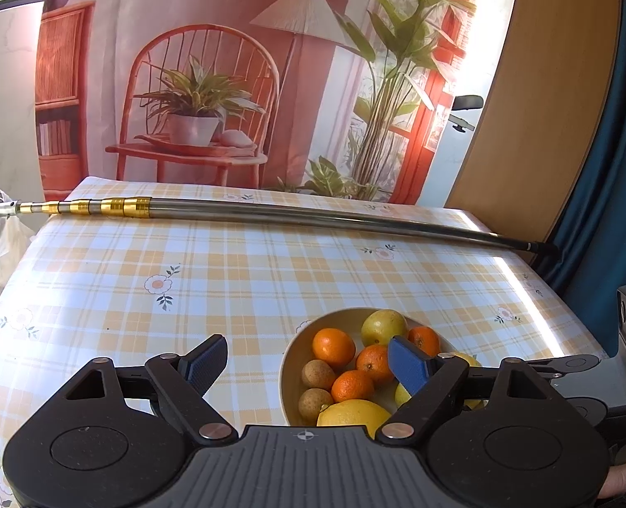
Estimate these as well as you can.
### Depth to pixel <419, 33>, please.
65 cm.

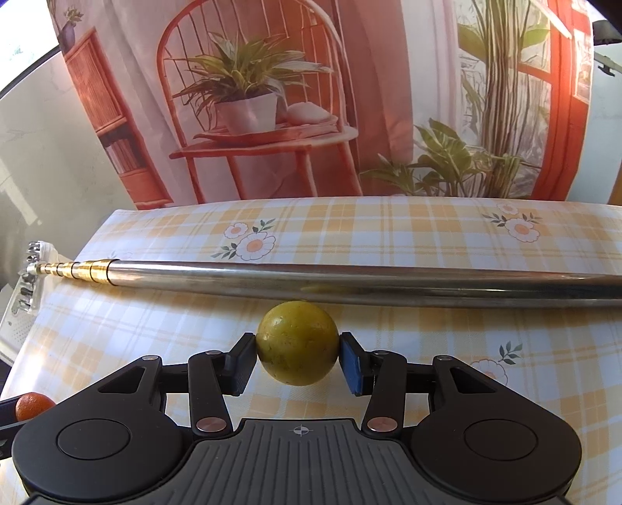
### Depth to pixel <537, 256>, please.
20 cm.

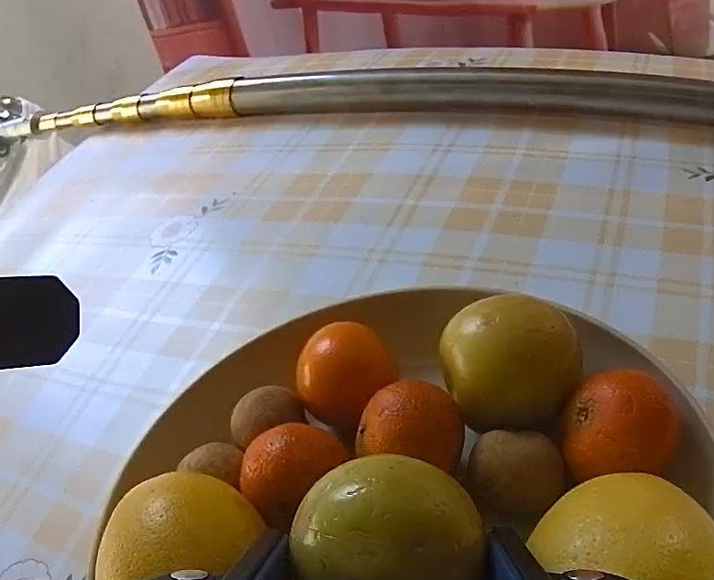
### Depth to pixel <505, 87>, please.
40 cm.

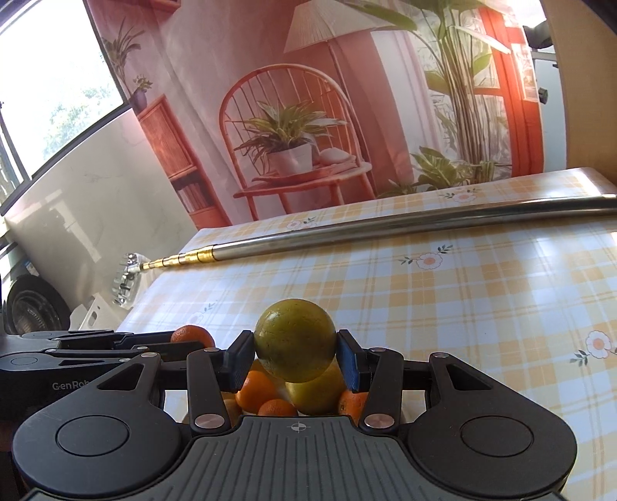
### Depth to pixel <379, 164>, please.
73 cm.

